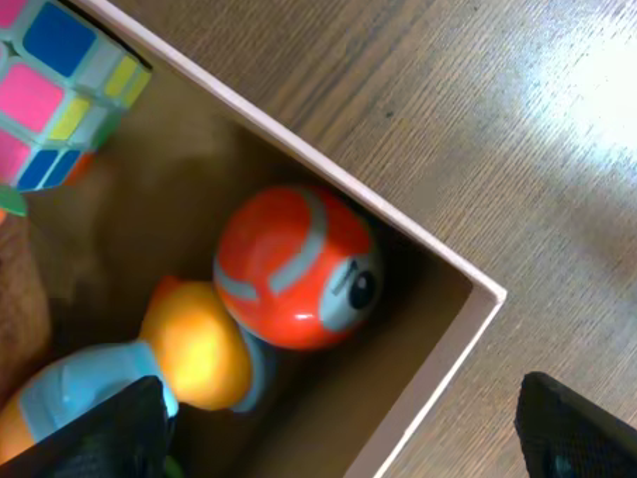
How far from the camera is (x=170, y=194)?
0.660ft

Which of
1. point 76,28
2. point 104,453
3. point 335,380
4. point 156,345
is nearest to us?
point 104,453

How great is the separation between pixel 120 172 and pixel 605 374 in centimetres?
27.0

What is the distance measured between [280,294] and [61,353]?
0.122 metres

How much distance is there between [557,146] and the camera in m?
0.219

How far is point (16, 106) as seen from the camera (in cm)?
13.5

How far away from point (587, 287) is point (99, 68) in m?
0.241

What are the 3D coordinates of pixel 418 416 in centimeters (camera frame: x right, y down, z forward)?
(2.6, 4.7, 11.8)

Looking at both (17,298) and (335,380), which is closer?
(17,298)

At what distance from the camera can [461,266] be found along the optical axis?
0.370 feet

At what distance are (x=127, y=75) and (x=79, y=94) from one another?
1.03 inches

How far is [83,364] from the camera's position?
15.2 centimetres

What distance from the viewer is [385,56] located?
0.665 feet

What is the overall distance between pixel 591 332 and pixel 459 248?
94 mm

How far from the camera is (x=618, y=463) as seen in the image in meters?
0.060

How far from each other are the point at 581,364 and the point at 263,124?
22.9 centimetres

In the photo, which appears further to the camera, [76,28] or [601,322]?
[601,322]

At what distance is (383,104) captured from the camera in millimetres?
206

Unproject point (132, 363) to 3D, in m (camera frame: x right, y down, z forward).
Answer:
(-0.061, 0.041, 0.155)

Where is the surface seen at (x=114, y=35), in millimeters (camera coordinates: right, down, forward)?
(-63, -63, 144)

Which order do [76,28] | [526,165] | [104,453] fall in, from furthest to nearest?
1. [526,165]
2. [76,28]
3. [104,453]

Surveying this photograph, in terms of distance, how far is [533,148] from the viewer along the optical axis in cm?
21.7
